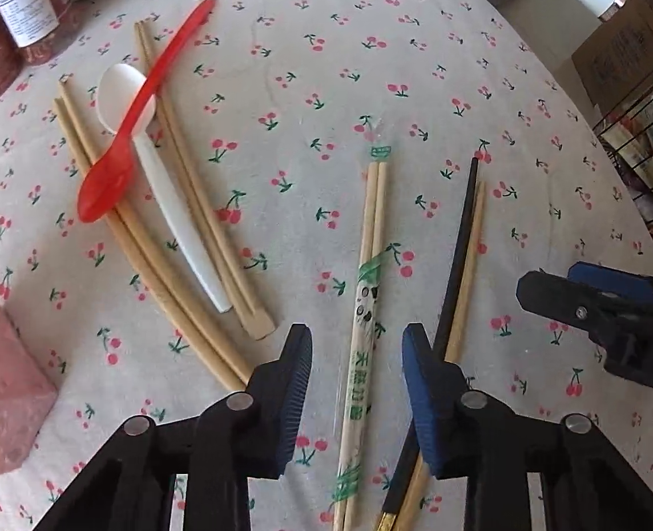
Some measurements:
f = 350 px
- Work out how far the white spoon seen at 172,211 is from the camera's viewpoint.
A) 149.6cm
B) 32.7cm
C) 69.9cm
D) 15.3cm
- D
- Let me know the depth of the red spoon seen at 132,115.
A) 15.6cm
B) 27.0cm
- A
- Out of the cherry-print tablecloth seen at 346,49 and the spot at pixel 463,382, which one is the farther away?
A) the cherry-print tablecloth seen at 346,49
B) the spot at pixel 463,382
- A
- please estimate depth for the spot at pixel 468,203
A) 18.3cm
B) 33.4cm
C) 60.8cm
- A
